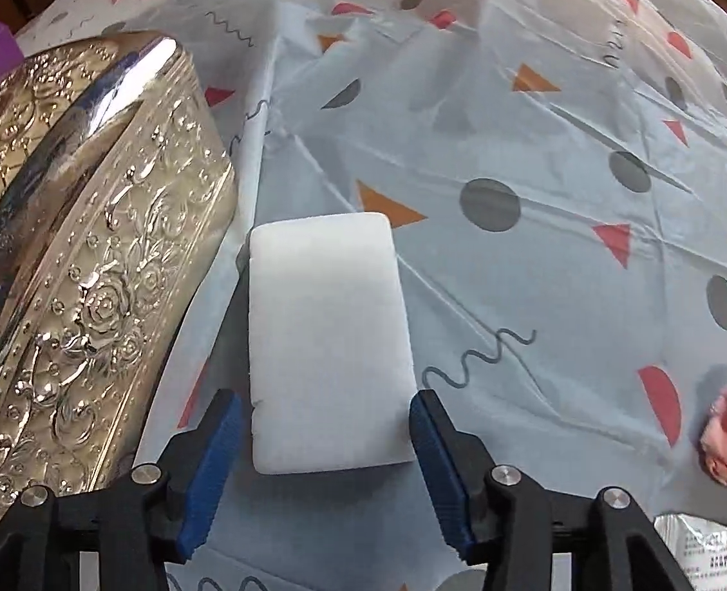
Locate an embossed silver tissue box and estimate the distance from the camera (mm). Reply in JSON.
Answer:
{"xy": [37, 293], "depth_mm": 71}

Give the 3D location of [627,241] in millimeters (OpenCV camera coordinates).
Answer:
(138, -27, 171)

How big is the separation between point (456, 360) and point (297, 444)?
0.07 meters

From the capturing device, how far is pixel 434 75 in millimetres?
195

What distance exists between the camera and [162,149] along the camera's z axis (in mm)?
108

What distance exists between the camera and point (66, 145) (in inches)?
2.97

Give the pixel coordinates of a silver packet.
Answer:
(720, 570)

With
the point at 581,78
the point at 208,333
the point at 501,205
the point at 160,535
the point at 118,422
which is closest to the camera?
the point at 160,535

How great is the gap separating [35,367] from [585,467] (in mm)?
187

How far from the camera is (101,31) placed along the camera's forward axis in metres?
0.30

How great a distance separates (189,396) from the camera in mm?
123

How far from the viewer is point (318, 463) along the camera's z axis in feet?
0.39

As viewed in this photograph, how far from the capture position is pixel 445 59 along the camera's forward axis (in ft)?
0.64

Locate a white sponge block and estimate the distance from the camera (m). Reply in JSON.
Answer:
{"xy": [326, 338], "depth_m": 0.134}

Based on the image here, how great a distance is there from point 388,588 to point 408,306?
0.364 ft

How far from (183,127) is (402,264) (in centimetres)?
10.3

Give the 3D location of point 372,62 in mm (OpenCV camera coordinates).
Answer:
(8, -135, 202)

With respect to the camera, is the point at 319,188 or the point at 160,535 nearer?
the point at 160,535

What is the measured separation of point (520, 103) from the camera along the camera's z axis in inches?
8.05
